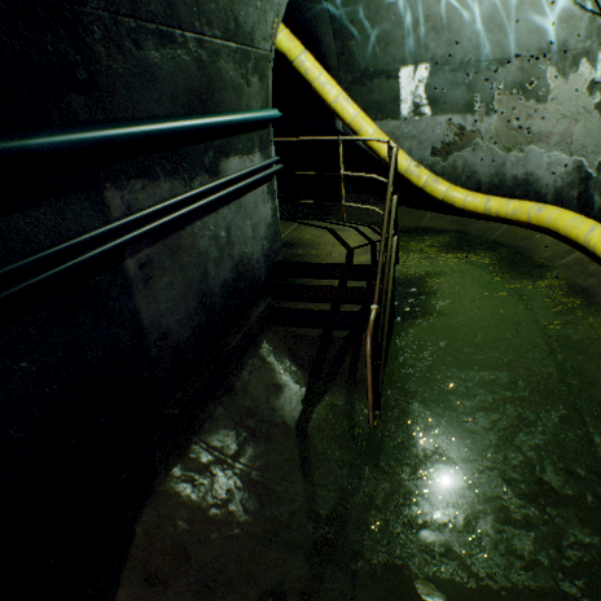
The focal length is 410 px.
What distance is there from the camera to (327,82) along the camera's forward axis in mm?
7289

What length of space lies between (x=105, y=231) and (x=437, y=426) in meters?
3.02

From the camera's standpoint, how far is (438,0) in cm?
633

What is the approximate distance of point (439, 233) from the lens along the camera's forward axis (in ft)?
25.6

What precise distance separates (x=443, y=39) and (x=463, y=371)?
6.11m

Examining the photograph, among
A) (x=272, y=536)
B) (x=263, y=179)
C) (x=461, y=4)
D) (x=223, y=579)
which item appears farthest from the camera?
(x=461, y=4)

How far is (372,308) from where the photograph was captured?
317 centimetres

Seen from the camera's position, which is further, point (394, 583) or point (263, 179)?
point (263, 179)

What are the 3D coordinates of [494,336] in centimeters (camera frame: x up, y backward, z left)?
(-41, -481, -232)

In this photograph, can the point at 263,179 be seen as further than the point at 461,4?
No

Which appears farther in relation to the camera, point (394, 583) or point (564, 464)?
point (564, 464)

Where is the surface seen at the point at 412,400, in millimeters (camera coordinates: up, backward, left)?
(-946, -4007, -1090)

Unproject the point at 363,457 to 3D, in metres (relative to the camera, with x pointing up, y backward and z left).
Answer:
(-1.20, -3.33, -0.50)

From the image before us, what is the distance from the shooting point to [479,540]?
2775 mm

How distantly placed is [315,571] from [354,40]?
8.33 m

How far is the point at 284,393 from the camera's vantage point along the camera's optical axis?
153 inches

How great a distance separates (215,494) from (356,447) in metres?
1.11

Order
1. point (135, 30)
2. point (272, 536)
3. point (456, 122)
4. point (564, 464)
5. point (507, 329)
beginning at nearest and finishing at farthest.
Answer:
point (135, 30) → point (272, 536) → point (564, 464) → point (507, 329) → point (456, 122)

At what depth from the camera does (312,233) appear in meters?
5.79

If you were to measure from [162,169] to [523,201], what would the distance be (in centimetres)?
644

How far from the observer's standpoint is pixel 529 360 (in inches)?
170

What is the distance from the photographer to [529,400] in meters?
3.81

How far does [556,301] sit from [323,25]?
21.3 ft
